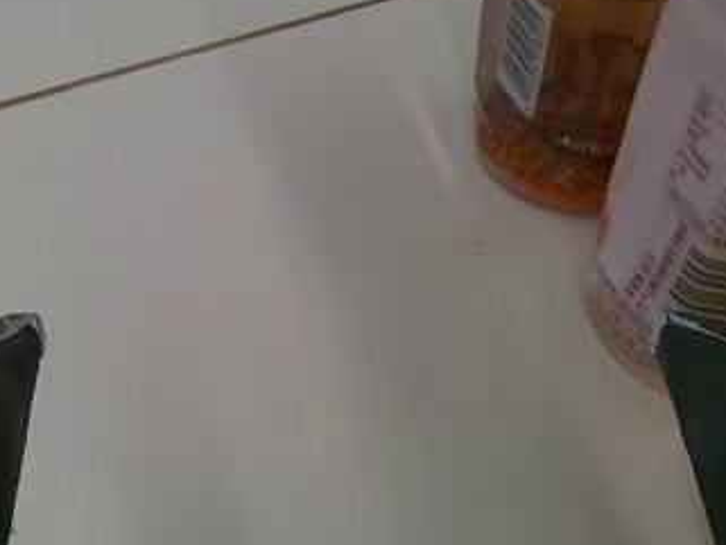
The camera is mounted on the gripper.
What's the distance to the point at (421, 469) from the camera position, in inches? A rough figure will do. 8
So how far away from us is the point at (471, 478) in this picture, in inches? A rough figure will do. 8
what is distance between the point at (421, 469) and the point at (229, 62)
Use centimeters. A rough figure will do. 15
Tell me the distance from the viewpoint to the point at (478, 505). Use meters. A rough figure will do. 0.20
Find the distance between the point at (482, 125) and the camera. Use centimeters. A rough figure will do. 25
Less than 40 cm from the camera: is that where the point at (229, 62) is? yep
